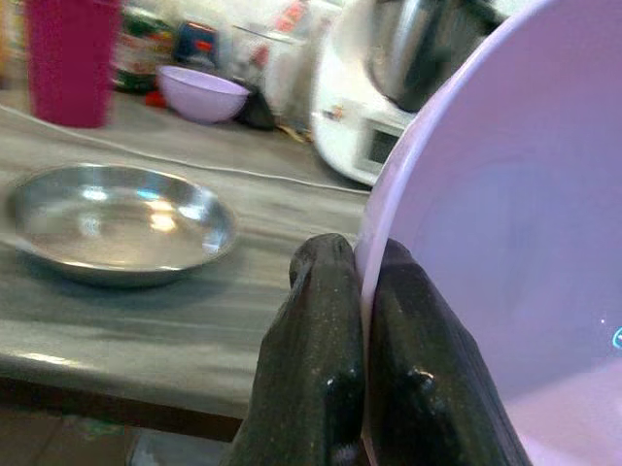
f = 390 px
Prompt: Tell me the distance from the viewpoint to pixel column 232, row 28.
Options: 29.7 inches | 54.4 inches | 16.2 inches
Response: 29.7 inches

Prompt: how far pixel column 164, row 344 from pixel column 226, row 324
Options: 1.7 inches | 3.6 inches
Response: 1.7 inches

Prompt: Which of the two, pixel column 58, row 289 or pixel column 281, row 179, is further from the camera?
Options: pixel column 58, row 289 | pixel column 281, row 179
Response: pixel column 281, row 179

